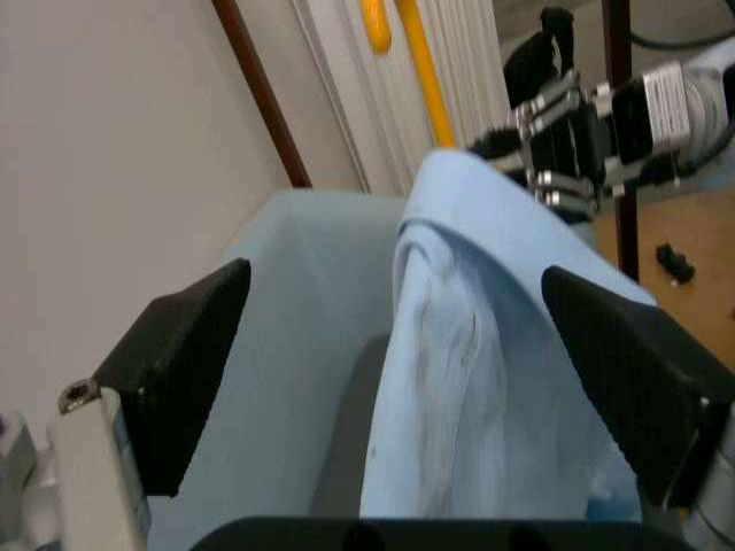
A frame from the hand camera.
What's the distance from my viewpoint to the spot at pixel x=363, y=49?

~1.212 meters

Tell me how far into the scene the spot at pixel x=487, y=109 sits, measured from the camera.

~1.185 meters

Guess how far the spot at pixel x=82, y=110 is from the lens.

~0.572 meters

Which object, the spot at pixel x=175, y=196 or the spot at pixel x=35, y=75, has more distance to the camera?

the spot at pixel x=175, y=196

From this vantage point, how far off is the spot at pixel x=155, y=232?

~0.650 meters

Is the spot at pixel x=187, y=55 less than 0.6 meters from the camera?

no

